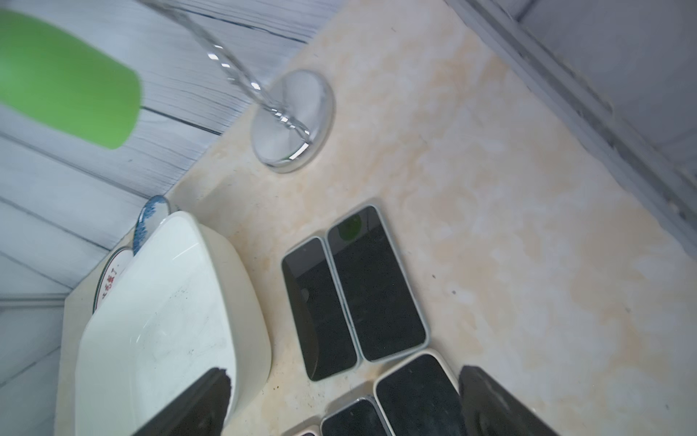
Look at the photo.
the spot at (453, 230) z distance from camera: 0.234m
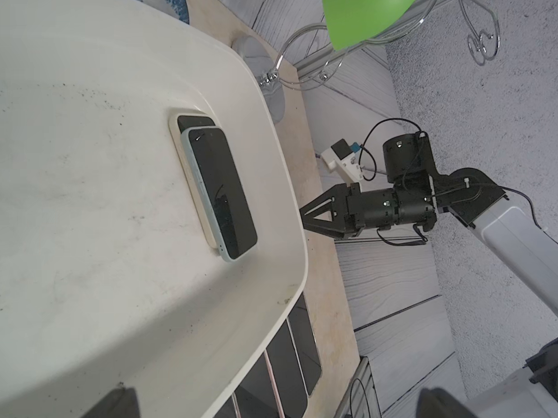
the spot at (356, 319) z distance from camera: 0.785m
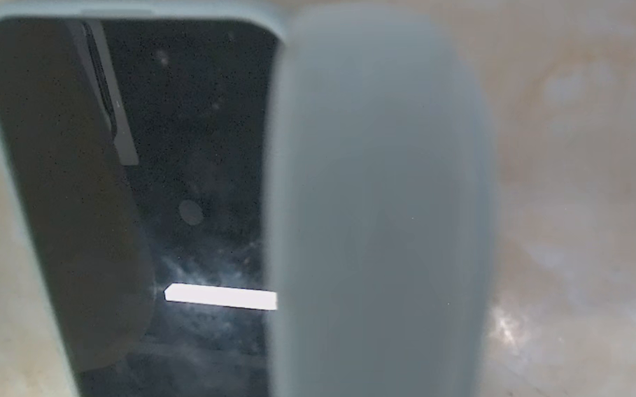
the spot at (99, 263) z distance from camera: 0.118m
